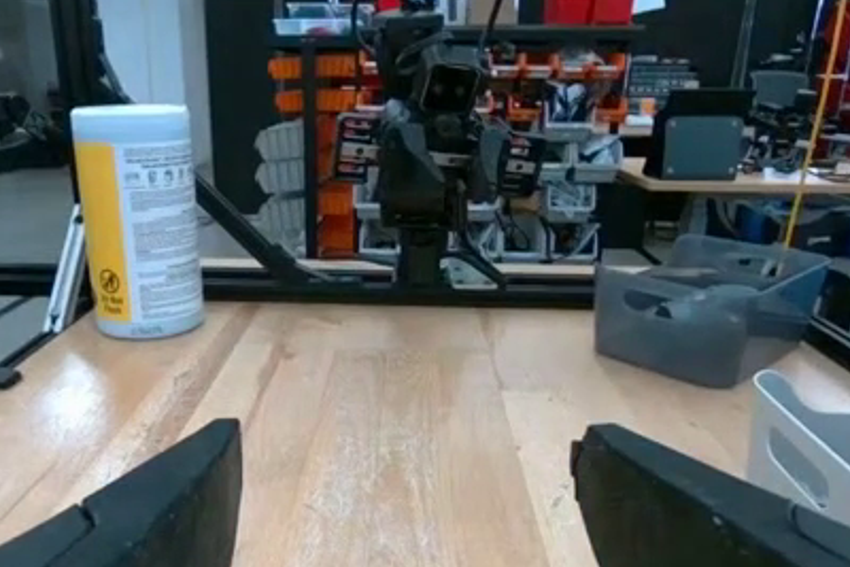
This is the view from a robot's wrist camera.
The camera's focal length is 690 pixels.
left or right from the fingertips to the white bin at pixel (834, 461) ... right
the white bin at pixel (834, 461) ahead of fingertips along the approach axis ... 16.3 centimeters
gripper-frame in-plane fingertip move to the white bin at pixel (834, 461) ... 20.4 centimeters to the right / 10.4 centimeters down
